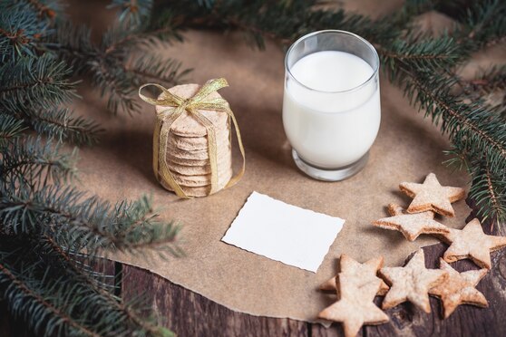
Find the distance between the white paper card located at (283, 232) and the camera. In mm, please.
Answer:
around 856 mm
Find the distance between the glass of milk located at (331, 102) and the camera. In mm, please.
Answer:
around 837 mm
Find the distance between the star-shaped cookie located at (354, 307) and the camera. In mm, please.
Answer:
around 791 mm
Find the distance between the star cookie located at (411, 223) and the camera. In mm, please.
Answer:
around 844 mm
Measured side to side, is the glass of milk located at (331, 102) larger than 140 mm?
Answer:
no
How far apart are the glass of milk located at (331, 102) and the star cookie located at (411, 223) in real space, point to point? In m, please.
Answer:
around 0.113 m
